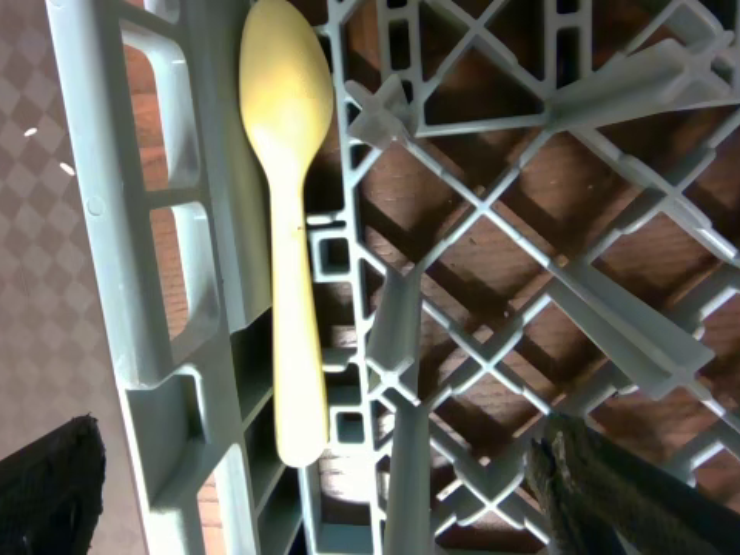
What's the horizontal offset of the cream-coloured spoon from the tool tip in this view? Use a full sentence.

The arm's lateral step to align the jaws with the cream-coloured spoon is 0.008 m left.

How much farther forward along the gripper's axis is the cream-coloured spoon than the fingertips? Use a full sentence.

The fingertips would draw even with the cream-coloured spoon after a forward move of 0.086 m.

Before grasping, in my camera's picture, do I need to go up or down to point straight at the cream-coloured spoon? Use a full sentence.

For pointing at the cream-coloured spoon, the required shift in the wrist image is up.

